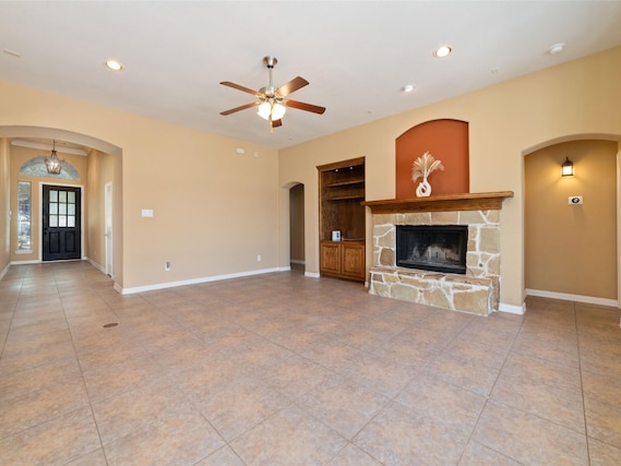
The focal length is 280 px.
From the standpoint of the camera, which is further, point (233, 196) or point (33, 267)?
point (33, 267)

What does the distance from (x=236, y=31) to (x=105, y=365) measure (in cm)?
344

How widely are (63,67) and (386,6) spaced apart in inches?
154

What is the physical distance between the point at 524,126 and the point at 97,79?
19.1 feet

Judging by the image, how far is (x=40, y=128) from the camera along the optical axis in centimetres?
421

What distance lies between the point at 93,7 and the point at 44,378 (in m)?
3.27

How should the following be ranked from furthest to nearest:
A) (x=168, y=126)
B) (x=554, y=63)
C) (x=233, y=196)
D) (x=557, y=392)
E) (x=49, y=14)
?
(x=233, y=196) > (x=168, y=126) > (x=554, y=63) > (x=49, y=14) > (x=557, y=392)

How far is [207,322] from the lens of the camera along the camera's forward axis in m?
3.59

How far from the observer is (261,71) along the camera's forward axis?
11.8 ft

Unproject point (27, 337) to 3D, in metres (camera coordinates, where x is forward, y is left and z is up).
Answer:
(3.14, 3.12, -1.16)

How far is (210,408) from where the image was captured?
6.26 feet

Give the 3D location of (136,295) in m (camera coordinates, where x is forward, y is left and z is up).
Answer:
(4.99, 3.06, -1.10)

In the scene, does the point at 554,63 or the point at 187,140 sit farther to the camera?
the point at 187,140

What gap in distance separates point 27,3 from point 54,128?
220 centimetres

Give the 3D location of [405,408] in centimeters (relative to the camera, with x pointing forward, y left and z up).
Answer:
(188, -65, -119)

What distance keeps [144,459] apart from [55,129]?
4.95m

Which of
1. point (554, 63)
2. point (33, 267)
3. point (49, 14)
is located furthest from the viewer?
point (33, 267)

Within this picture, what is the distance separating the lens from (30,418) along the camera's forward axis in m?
1.84

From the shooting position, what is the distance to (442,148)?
15.1ft

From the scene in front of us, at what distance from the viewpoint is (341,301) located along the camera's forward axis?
4496mm

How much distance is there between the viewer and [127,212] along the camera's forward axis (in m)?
5.12

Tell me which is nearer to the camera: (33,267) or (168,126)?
(168,126)

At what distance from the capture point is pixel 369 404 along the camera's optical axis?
1.93 meters
